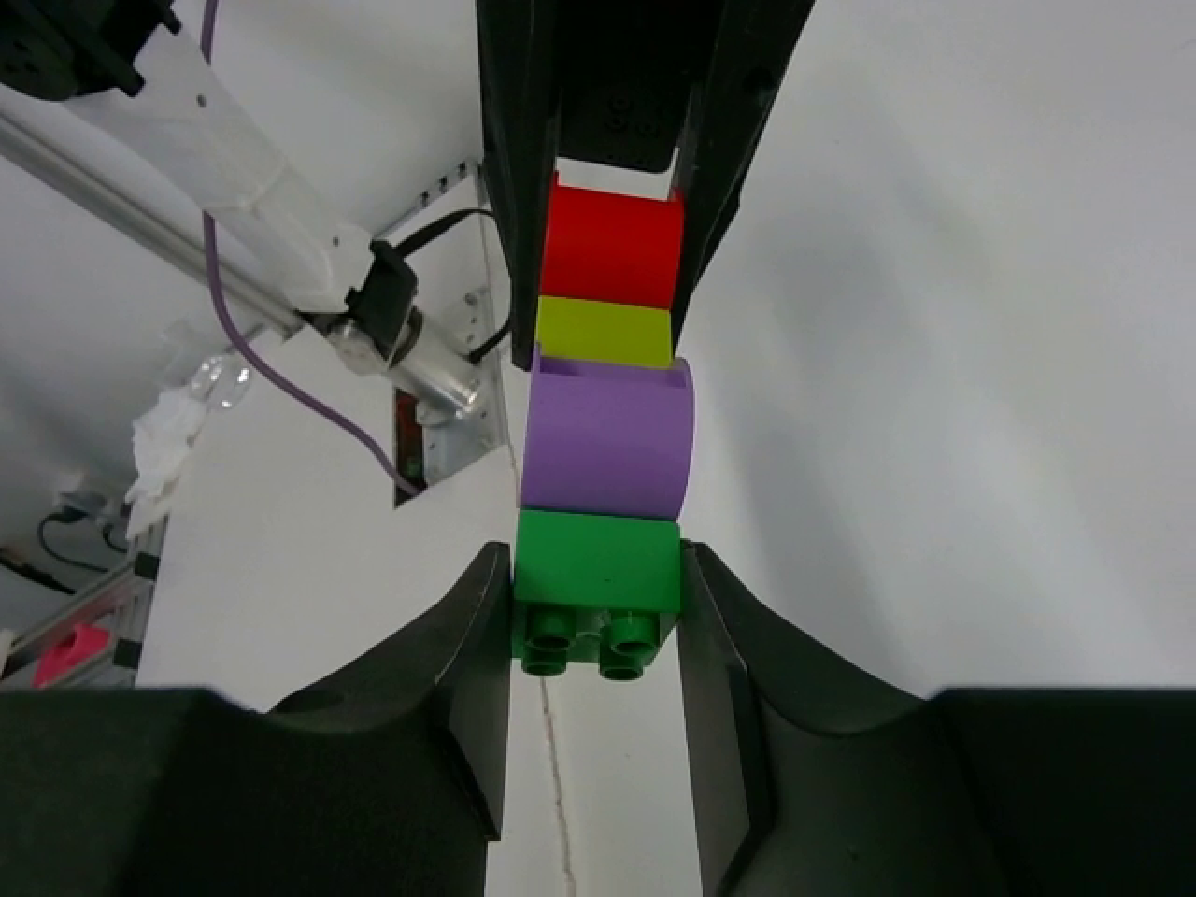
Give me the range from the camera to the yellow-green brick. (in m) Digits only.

0.169

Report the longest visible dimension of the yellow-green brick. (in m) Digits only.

0.031

